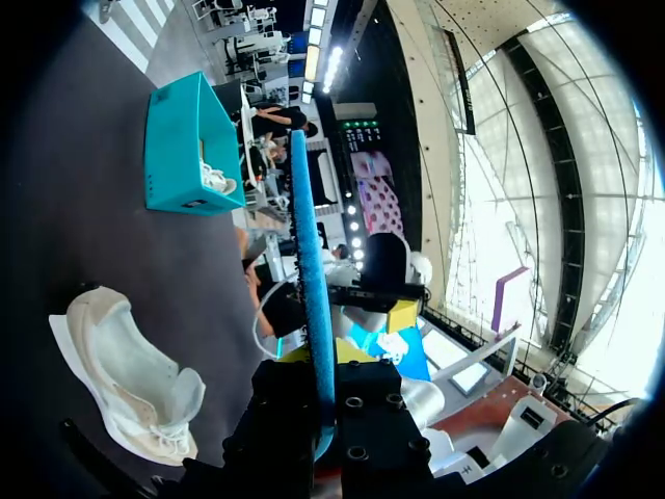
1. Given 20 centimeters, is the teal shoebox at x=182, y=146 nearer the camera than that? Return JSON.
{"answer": false}
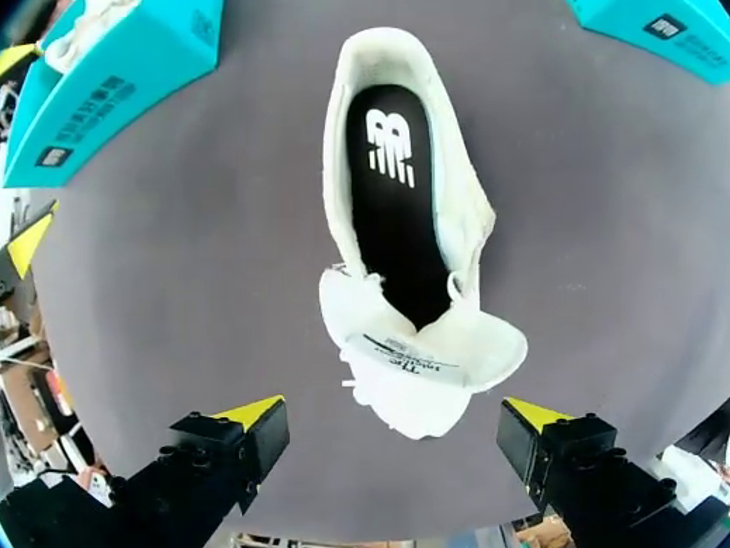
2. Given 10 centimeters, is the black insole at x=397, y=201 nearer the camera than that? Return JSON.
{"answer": false}
